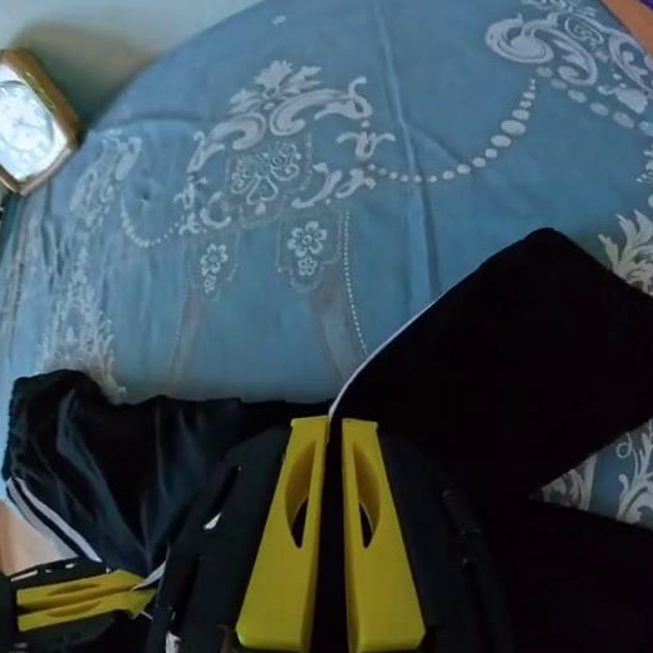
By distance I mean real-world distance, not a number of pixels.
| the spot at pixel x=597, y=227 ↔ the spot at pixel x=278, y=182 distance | 32 centimetres. |
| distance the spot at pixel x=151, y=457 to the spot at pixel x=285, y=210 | 29 centimetres. |
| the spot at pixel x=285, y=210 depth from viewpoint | 38 centimetres. |
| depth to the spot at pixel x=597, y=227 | 25 centimetres. |
